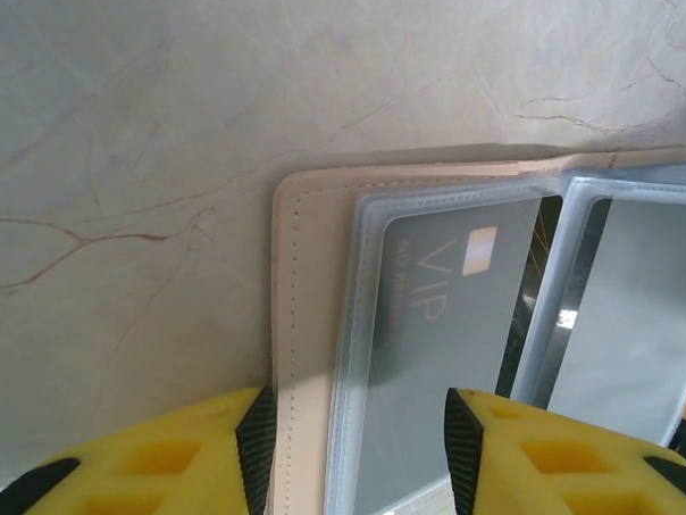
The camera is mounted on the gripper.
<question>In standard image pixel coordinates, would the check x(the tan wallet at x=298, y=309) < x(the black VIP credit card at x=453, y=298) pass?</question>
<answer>Yes</answer>
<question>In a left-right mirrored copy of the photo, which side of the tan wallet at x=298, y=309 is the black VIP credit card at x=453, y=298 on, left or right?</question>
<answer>Left</answer>
